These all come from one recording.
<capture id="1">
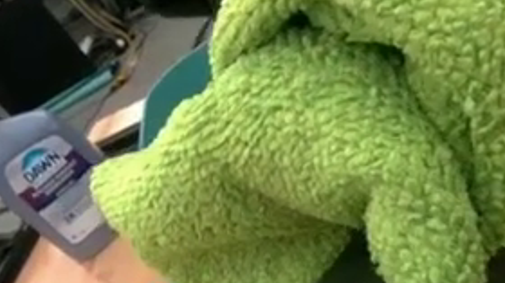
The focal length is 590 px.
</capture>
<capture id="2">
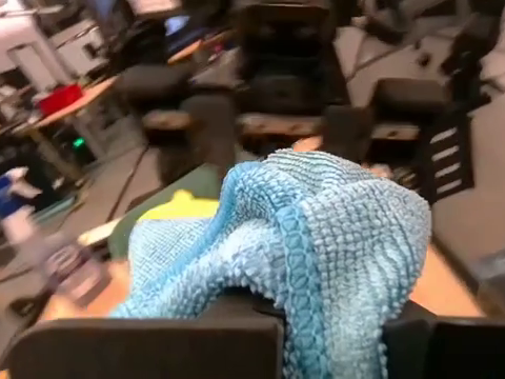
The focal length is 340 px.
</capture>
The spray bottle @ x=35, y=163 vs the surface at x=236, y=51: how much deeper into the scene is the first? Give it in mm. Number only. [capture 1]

493

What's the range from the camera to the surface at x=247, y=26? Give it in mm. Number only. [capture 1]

91

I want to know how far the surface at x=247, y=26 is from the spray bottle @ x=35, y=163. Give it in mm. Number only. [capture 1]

535

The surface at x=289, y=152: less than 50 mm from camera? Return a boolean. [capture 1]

False

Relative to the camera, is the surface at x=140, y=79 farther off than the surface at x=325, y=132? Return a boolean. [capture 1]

True

